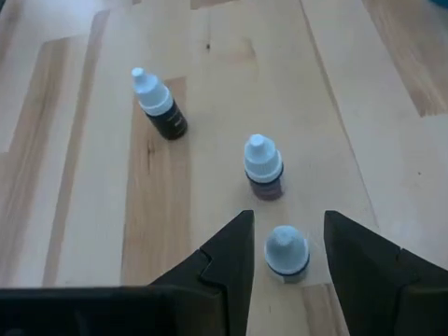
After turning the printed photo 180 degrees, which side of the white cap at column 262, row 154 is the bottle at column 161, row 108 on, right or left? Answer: right
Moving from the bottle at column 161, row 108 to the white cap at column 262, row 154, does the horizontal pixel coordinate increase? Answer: yes
